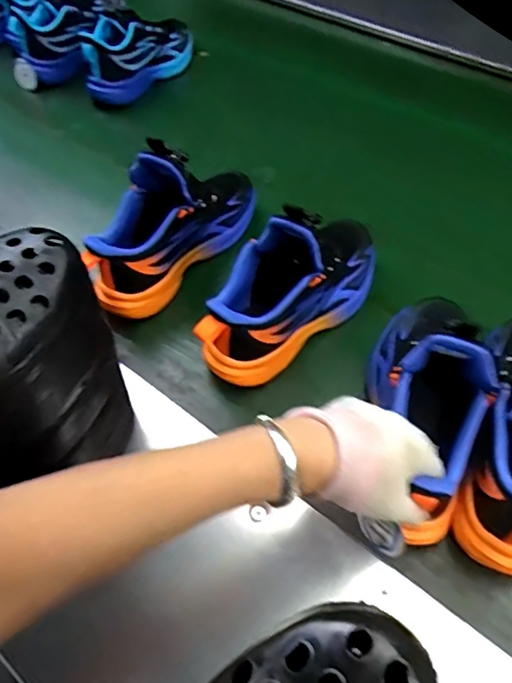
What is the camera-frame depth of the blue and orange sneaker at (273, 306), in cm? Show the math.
Opposite edges: (210, 371), (359, 222)
Physical size across the view ≈ 21.5 cm
Size in pixels = sqrt((359 - 210)^2 + (371 - 222)^2) = 211 px
Focal length ≈ 540 px
Distance from the camera = focal length * physical size / size in pixels = 540 * 21.5 / 211 = 55.0 cm
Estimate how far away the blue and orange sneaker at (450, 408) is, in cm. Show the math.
Opposite edges: (392, 317), (449, 530)
Physical size across the view ≈ 18.7 cm
Size in pixels = sqrt((449 - 392)^2 + (530 - 317)^2) = 220 px
Distance from the camera = focal length * physical size / size in pixels = 540 * 18.7 / 220 = 45.9 cm
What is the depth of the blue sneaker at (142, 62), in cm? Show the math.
Opposite edges: (82, 54), (193, 54)
Physical size across the view ≈ 17.8 cm
Size in pixels = 193 - 82 = 111 px
Distance from the camera = focal length * physical size / size in pixels = 540 * 17.8 / 111 = 86.6 cm
